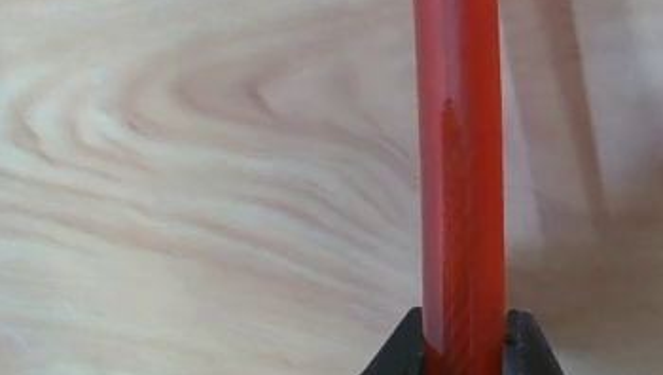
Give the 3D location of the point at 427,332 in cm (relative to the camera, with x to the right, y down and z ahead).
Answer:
(1.5, 2.3, 12.6)

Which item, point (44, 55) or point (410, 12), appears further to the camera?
point (44, 55)

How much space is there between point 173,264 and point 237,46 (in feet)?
0.181

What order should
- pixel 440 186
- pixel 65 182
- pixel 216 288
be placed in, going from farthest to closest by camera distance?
1. pixel 65 182
2. pixel 216 288
3. pixel 440 186

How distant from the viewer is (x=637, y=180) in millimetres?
131

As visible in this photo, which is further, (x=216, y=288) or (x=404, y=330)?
(x=216, y=288)

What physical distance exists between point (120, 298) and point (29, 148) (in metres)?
0.042

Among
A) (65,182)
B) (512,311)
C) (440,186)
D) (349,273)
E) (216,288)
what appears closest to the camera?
(440,186)

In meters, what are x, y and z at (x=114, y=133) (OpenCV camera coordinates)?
(-0.047, -0.012, 0.200)

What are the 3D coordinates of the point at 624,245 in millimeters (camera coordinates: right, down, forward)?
(51, 10, 135)

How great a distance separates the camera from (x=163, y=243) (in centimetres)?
19.9

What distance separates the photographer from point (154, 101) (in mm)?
190

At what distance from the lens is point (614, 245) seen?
0.135 meters

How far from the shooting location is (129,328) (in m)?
0.213

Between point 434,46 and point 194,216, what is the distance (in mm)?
91

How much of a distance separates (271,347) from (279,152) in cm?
4.5

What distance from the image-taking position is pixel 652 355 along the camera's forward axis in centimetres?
13.6

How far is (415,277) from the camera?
0.527ft

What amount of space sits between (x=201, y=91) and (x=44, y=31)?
0.151 feet

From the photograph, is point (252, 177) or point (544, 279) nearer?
point (544, 279)

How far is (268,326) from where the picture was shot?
0.612 feet

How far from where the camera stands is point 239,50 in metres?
0.174
